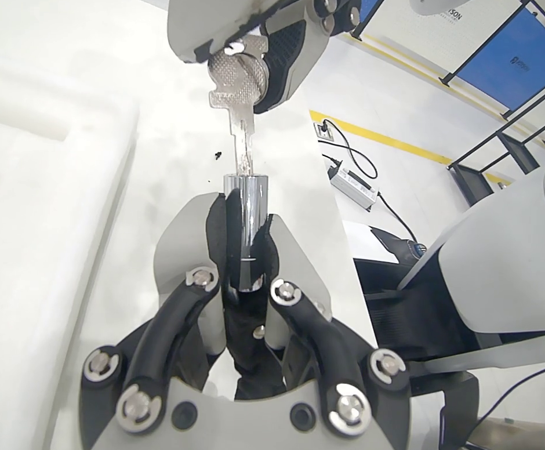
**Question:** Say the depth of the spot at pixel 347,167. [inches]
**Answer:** 64.5 inches

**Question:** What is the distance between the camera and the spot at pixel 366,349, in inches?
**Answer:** 3.1 inches

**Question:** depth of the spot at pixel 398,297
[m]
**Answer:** 0.730 meters

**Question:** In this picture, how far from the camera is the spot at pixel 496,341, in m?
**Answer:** 0.438 meters

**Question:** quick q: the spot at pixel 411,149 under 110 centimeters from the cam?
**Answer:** Nope

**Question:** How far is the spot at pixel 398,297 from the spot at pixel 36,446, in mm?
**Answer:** 753 millimeters

